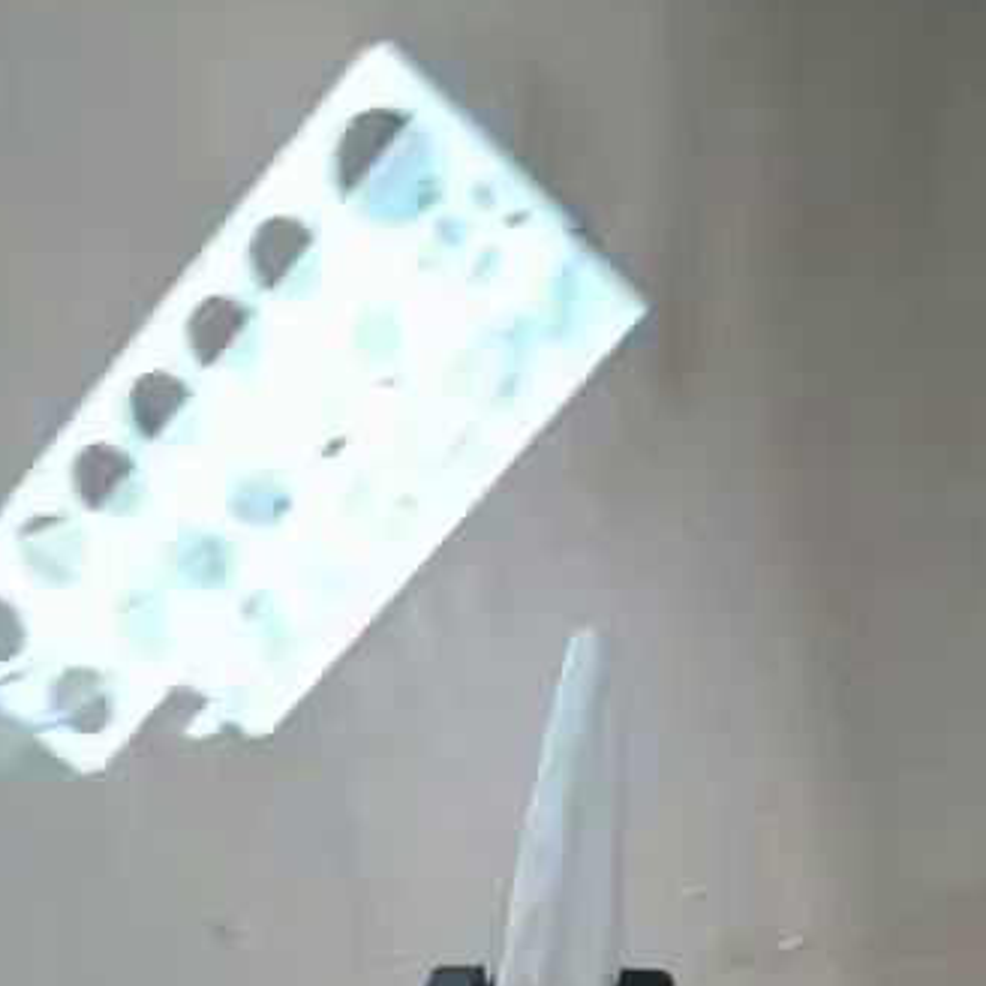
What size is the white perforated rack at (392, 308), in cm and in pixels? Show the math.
Actual size ≈ 22.3 cm
Opposite edges: (21, 726), (516, 168)
Apparent size = √((516 - 21)² + (726 - 168)²) = 746 px
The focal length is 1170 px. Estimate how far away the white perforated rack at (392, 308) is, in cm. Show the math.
Distance = focal length × actual size / apparent size = 1170 × 22.3 / 746 = 35.0 cm
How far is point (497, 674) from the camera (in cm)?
45.3
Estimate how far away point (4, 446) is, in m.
0.433
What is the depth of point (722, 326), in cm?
41.4
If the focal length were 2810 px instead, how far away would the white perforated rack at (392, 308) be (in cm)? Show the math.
Distance = focal length × actual size / apparent size = 2810 × 22.3 / 746 = 84.0 cm
